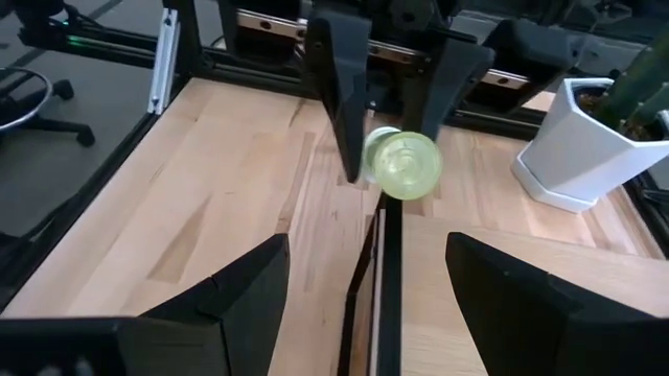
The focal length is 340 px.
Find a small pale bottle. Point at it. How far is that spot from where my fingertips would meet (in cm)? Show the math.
Where the fingertips would meet: at (374, 246), depth ≈ 10.9 cm
Small pale bottle: at (400, 153), depth ≈ 10.3 cm
Forward = object depth - fingertip depth = 10.3 - 10.9 = -0.6 cm
Right of the fingertips ≈ 0.8 cm
Down from the fingertips ≈ -2.9 cm
Straight-line distance = sqrt(forward^2 + right^2 + down^2) = sqrt((-0.6)^2 + 0.8^2 + (-2.9)^2) = 3.1 cm
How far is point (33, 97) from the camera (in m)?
1.57
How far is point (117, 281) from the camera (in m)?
0.33
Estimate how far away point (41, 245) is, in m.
0.34
